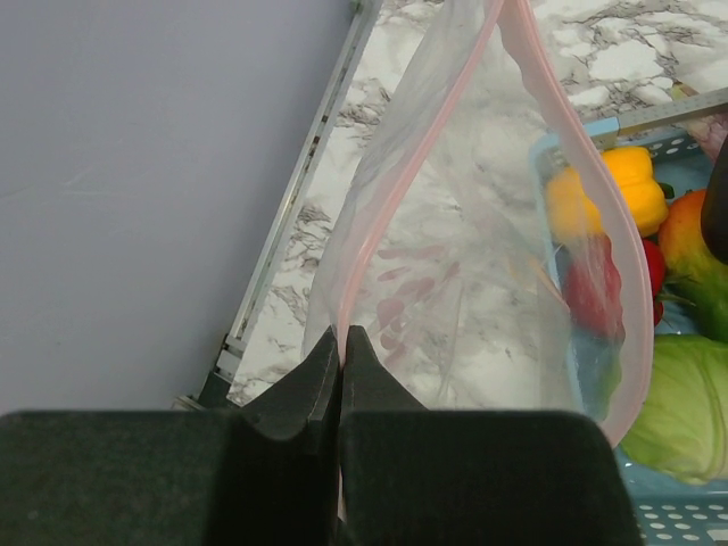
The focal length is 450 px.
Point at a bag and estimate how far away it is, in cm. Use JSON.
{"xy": [469, 306], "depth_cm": 40.7}
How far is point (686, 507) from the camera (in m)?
0.321
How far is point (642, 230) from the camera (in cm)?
32.9
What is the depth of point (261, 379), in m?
0.489
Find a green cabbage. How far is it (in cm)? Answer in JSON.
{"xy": [678, 435], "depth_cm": 27.8}
